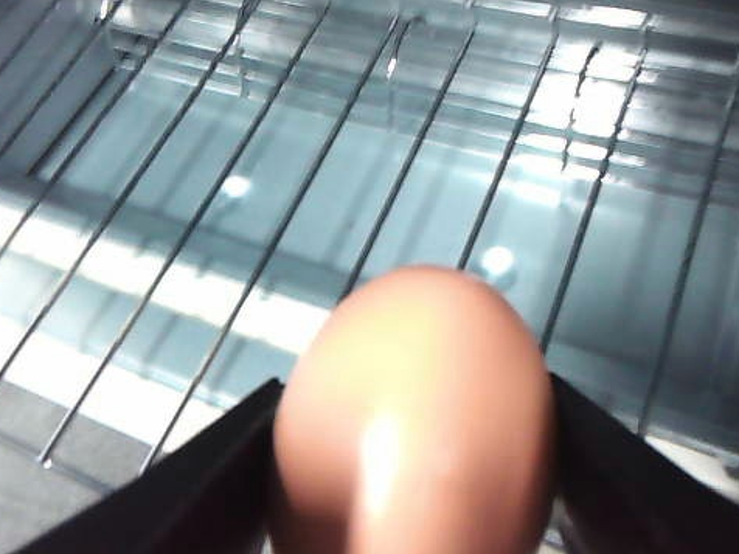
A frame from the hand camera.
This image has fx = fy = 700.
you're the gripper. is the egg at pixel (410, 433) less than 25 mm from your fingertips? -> no
